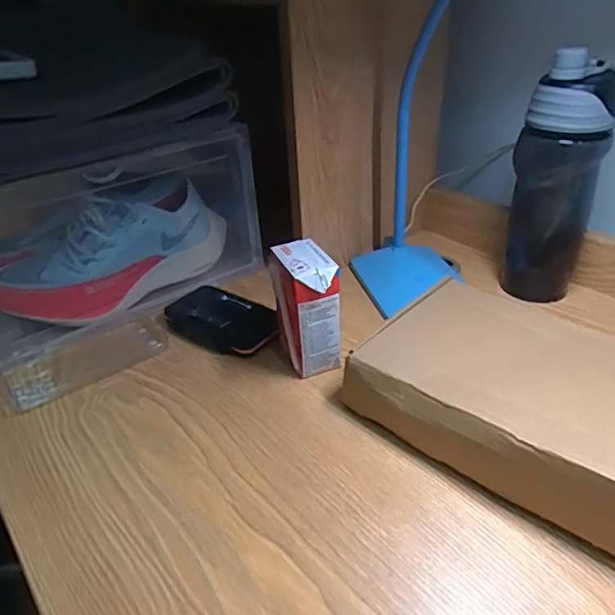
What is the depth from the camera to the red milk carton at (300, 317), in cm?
46.1
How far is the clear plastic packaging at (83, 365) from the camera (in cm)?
49.2
